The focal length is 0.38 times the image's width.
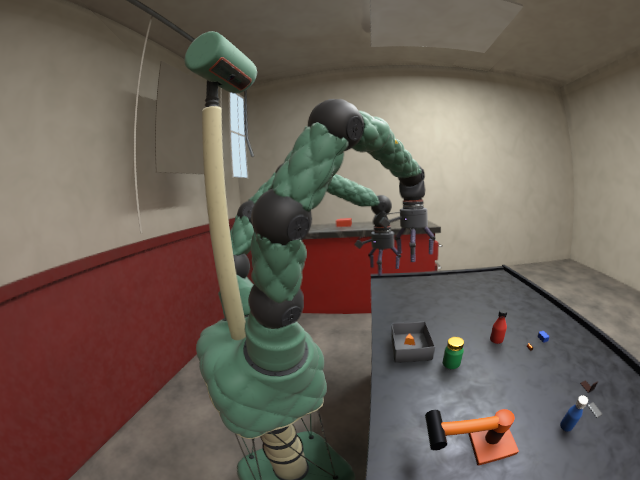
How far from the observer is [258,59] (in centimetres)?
299.9

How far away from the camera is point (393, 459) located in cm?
38.1

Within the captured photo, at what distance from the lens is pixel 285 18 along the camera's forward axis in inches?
81.95

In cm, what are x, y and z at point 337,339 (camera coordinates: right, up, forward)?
(17.7, -100.5, 233.3)

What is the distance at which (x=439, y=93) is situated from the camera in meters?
3.347

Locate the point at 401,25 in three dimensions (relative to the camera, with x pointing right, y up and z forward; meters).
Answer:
(0.969, 2.550, 2.005)

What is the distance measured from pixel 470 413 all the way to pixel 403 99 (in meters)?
4.285

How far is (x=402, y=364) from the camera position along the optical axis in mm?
731

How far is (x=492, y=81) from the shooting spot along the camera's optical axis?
10.011ft

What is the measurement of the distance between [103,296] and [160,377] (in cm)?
88.3

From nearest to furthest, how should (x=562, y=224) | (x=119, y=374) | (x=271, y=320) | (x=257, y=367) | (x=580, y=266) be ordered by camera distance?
(x=271, y=320) < (x=257, y=367) < (x=119, y=374) < (x=580, y=266) < (x=562, y=224)

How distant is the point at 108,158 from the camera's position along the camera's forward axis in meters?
1.651

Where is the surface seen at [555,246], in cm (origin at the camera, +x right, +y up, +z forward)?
(480.8, -13.3, 335.4)

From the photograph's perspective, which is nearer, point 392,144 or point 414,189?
point 392,144

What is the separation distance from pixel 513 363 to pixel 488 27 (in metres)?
3.461

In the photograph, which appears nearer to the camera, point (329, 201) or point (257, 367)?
point (257, 367)

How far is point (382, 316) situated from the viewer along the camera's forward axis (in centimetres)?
108.6

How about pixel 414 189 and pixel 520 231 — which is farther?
pixel 520 231

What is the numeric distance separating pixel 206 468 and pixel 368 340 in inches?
71.90

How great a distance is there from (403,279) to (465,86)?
156.87 inches

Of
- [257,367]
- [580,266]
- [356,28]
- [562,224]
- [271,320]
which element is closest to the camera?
[271,320]

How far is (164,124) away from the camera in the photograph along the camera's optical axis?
1.781m

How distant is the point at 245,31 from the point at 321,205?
117.26 inches
